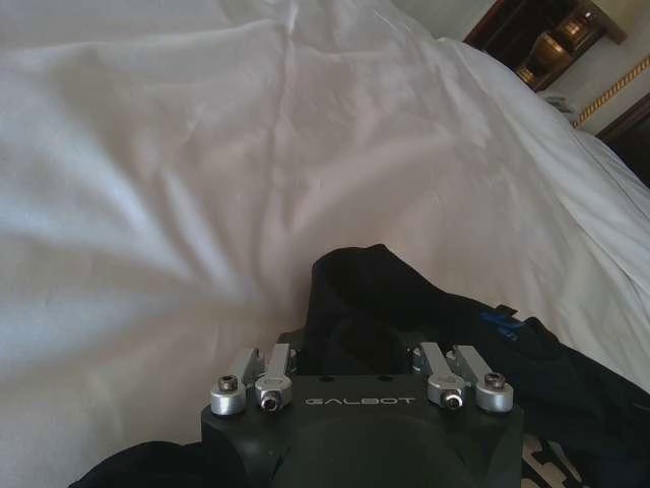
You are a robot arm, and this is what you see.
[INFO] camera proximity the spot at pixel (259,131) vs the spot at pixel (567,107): the spot at pixel (259,131)
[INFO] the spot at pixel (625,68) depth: 192.4 centimetres
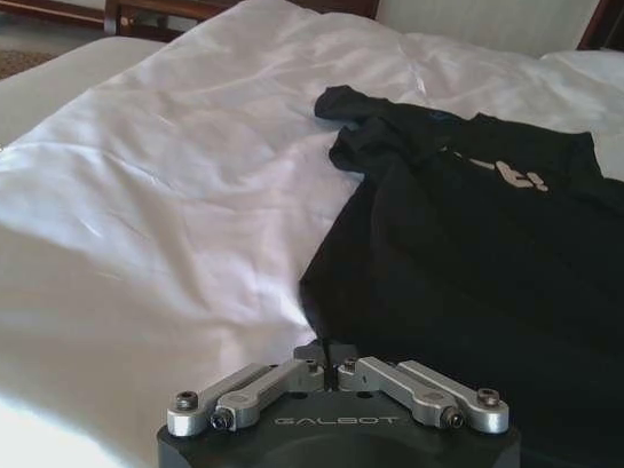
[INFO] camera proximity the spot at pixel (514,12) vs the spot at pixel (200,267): the spot at pixel (200,267)
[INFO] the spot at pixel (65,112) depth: 43.9 centimetres
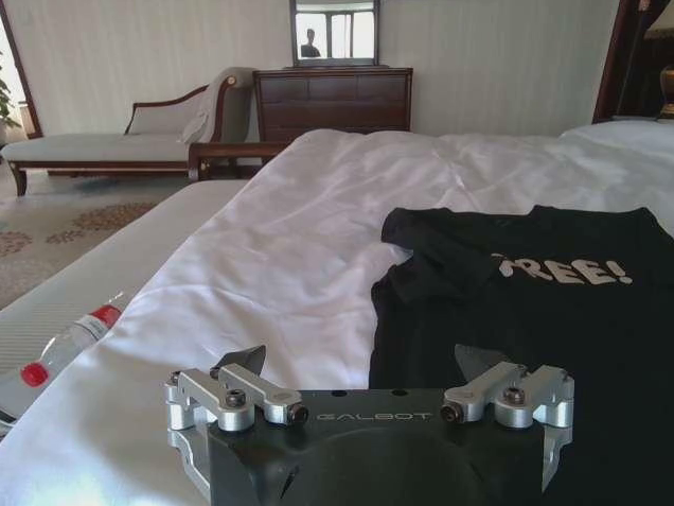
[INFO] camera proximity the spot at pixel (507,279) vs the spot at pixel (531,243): the spot at pixel (507,279)
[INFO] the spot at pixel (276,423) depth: 12.8 centimetres
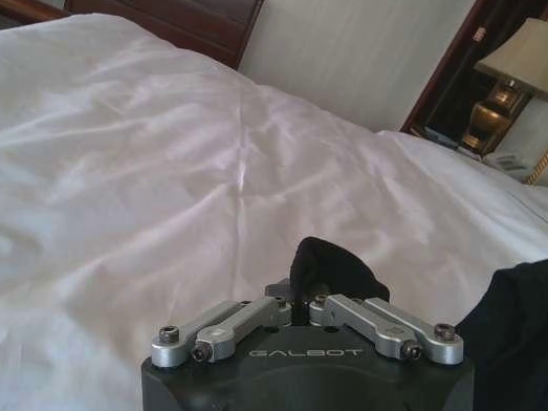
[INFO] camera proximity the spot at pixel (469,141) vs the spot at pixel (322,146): the spot at pixel (322,146)
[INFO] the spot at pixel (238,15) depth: 265.0 centimetres
